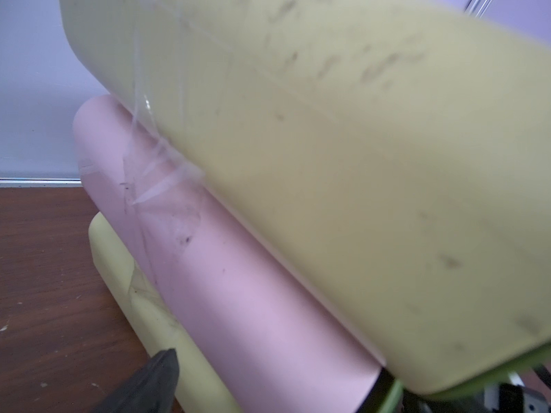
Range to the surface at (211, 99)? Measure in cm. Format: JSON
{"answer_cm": 7.1}
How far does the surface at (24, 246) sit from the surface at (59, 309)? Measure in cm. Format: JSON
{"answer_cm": 7.7}
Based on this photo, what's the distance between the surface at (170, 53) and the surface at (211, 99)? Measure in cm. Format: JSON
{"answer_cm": 2.3}
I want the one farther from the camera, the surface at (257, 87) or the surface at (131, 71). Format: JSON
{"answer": "surface at (131, 71)"}
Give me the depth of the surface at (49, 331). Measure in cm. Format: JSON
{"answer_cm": 17.2}
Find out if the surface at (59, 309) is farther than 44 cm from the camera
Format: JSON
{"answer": false}
